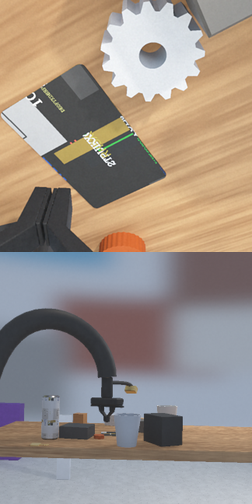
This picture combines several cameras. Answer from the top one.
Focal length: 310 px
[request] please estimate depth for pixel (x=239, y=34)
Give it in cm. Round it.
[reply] I'd estimate 14 cm.
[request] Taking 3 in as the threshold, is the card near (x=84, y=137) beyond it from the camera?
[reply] Yes.
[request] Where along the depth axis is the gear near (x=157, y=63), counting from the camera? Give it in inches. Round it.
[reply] 5 in, roughly.
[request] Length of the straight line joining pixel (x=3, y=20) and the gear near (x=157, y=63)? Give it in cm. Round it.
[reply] roughly 7 cm
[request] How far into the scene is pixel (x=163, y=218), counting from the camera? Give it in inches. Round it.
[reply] Somewhere near 8 in.
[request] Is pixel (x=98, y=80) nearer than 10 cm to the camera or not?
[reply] No.
